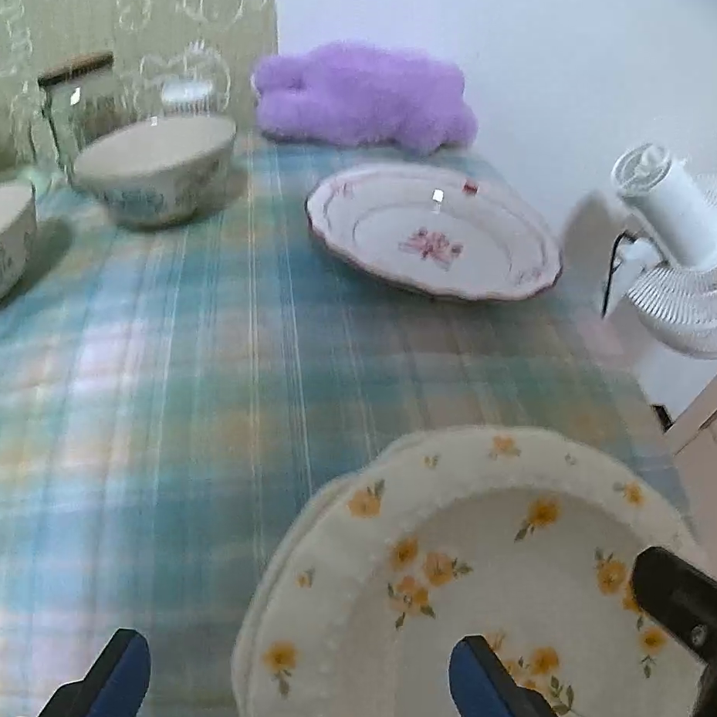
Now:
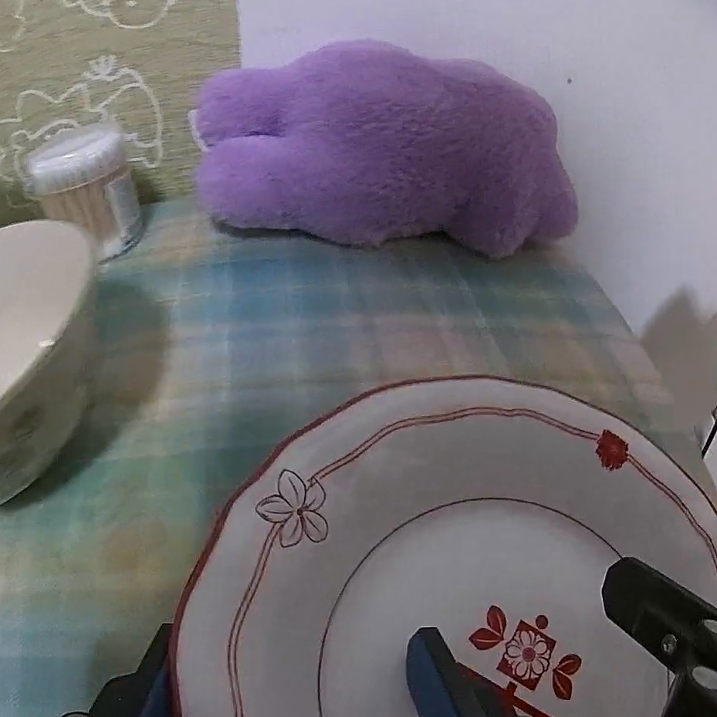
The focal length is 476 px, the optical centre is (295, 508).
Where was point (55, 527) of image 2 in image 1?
[199, 231]
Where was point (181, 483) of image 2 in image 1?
[262, 216]
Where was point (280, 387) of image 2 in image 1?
[306, 191]
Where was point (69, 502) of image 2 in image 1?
[205, 224]
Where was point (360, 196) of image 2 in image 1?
[346, 120]
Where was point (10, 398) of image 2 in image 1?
[214, 150]
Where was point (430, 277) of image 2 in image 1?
[384, 159]
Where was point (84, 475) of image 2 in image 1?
[212, 217]
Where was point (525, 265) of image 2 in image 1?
[443, 157]
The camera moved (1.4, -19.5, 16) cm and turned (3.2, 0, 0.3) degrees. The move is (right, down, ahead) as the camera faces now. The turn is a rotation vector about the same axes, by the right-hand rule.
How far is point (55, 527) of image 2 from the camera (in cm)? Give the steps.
Match in image 1: (199, 231)
Lens distortion: too large to triangulate
Depth by eye: about 15.6 cm
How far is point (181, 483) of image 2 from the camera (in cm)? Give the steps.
Match in image 1: (262, 216)
Lens distortion: too large to triangulate
Depth by eye: about 16.4 cm
